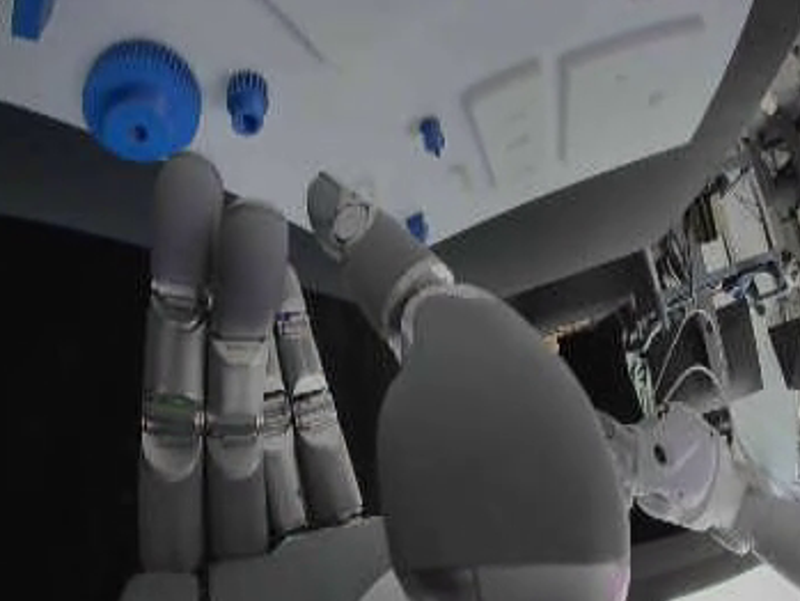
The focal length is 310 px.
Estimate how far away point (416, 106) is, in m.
0.162
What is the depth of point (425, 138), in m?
0.175
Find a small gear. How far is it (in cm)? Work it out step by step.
Location: (248, 97)
Endpoints: (248, 72), (248, 136)
Apparent span = 136 - 72 = 64 px
Real span ≈ 2.6 cm
Depth = focal length × real span / apparent span = 310 × 2.6 / 64 = 12.6 cm
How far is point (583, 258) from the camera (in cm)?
48.4
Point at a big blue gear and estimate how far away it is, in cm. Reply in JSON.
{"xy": [143, 97], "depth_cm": 9.7}
